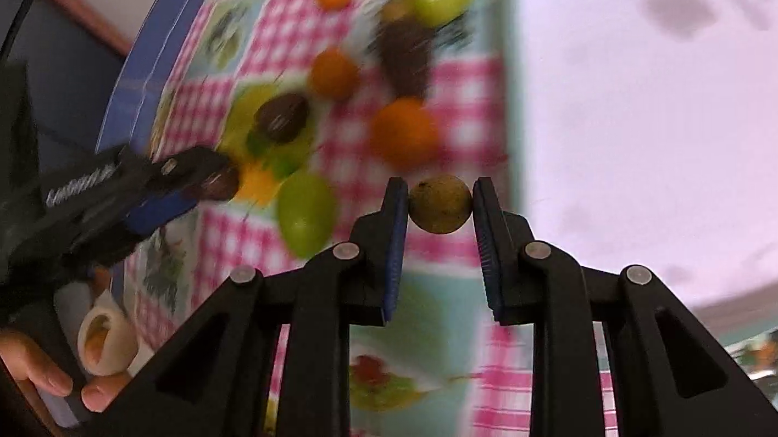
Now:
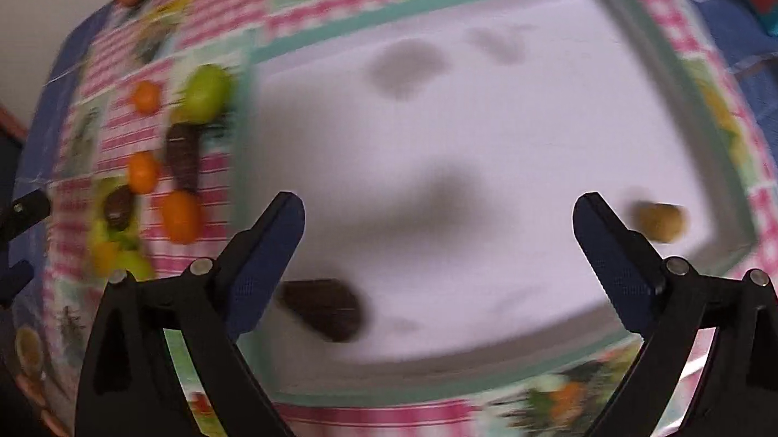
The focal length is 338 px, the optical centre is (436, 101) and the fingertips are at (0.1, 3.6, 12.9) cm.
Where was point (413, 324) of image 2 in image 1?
[687, 273]
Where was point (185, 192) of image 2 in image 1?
[419, 102]
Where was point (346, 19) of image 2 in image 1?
out of view
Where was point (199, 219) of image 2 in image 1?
[434, 137]
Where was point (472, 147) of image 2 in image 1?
[746, 101]
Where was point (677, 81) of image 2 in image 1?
out of view
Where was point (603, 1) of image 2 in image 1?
out of view
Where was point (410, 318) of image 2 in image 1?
[686, 266]
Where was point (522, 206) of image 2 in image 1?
out of view
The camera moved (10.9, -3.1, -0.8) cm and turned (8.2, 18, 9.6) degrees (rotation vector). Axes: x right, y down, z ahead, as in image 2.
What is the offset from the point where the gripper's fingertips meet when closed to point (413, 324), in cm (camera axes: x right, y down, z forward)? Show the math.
In image 1: (687, 273)
Lens distortion: too large to triangulate
Depth: about 14.9 cm
Right of the camera: about -1.2 cm
Down from the camera: about 11.7 cm
Offset = (right, down, depth) - fingertips = (-1.2, 11.7, 14.9) - (0.1, 3.6, 12.9) = (-1.3, 8.1, 2.0) cm
Between the fingers? no
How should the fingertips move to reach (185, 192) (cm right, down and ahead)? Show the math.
In image 1: (419, 102)
Lens distortion: too large to triangulate
Depth: about 17.8 cm
Right of the camera: about -17.2 cm
Down from the camera: about 6.3 cm
Offset = (right, down, depth) - fingertips = (-17.2, 6.3, 17.8) - (0.1, 3.6, 12.9) = (-17.3, 2.7, 4.9) cm
Between the fingers? no
